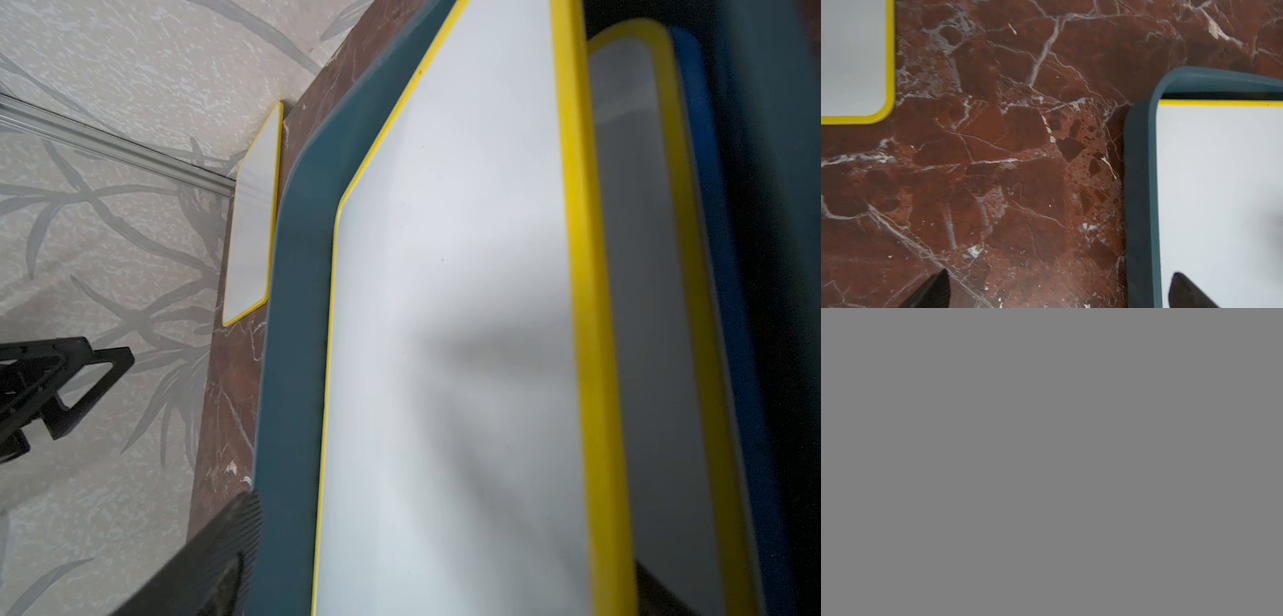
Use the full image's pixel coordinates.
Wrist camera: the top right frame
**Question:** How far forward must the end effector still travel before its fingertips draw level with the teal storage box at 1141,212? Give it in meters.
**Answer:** 0.112

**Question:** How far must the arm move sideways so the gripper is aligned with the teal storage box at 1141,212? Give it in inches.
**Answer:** right: 2.9

